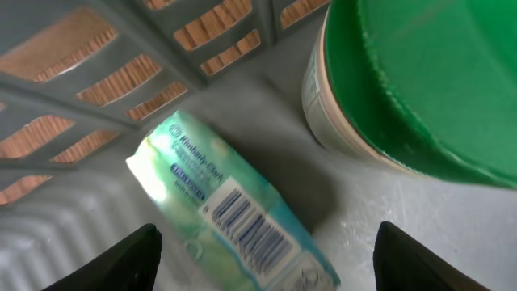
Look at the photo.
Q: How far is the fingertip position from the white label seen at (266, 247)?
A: 0.014m.
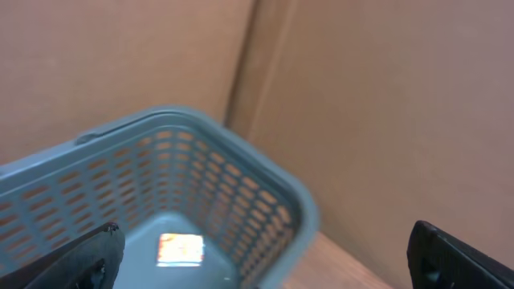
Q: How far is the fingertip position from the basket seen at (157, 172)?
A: 0.404m.
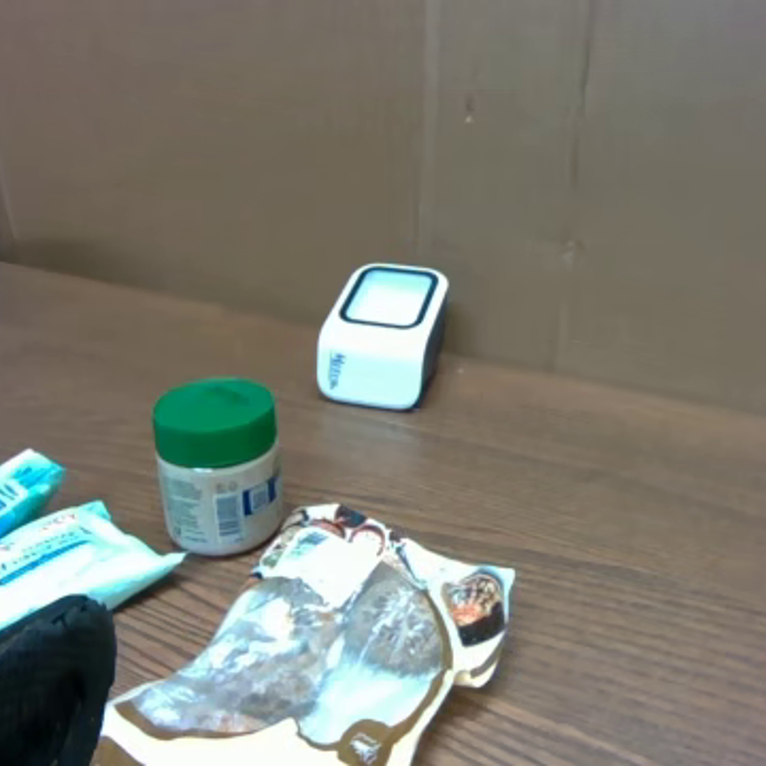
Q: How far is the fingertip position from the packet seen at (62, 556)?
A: 0.319m.
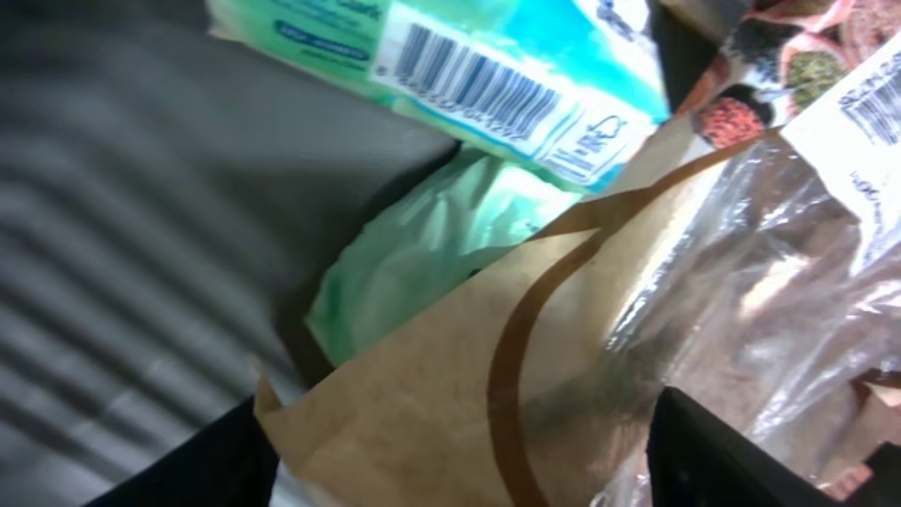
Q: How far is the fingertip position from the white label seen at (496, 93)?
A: 0.064m.
